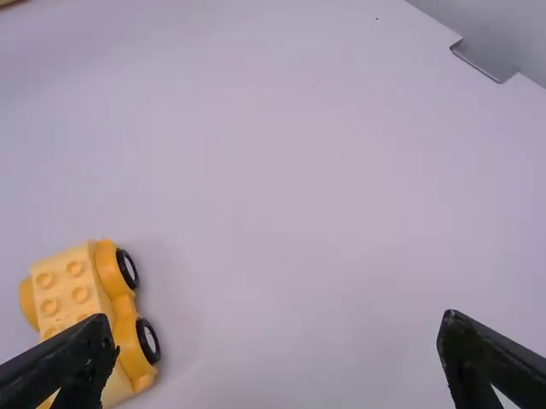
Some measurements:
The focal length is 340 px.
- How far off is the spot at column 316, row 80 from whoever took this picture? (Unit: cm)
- about 31.9 centimeters
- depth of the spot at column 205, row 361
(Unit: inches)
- about 8.0 inches
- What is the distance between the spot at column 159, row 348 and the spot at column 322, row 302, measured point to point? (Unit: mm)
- about 106 millimeters
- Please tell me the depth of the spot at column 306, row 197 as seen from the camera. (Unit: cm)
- about 25.9 centimeters
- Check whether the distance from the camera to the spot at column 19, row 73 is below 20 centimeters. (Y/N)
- N
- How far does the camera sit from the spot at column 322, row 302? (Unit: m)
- about 0.222 meters
